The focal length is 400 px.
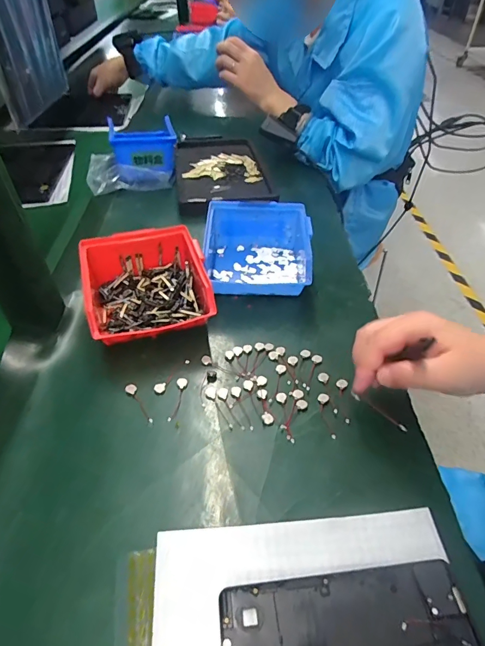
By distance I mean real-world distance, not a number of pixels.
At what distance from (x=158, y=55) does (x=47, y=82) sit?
1.680 feet

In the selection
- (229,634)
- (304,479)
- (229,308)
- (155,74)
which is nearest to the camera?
(229,634)

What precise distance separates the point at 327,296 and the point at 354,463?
0.211 m

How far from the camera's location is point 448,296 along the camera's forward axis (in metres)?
1.487

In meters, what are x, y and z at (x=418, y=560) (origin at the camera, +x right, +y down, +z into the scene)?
(0.120, 0.163, 0.275)

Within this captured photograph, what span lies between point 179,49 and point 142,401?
852 mm

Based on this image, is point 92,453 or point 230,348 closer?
point 92,453

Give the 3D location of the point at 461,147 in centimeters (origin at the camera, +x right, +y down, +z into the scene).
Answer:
(46.2, -37.0, 84.6)

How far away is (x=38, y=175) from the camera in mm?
682

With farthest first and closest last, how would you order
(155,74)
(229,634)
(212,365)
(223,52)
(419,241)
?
(419,241), (155,74), (223,52), (212,365), (229,634)

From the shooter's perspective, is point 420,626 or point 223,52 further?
point 223,52

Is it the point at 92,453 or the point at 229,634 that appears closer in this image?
the point at 229,634

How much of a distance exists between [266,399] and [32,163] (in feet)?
2.007

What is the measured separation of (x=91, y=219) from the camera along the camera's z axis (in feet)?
1.935

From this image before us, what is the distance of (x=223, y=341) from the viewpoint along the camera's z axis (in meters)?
0.421

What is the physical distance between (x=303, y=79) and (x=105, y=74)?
454mm

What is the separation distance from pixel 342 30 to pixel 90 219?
1.659ft

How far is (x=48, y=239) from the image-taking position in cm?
58.3

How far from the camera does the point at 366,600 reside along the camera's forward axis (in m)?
0.259

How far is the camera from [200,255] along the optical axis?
0.422m

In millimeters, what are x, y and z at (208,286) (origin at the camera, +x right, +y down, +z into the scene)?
(-33, -37, 400)

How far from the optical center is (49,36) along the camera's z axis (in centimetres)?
48.9

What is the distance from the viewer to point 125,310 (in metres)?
0.440
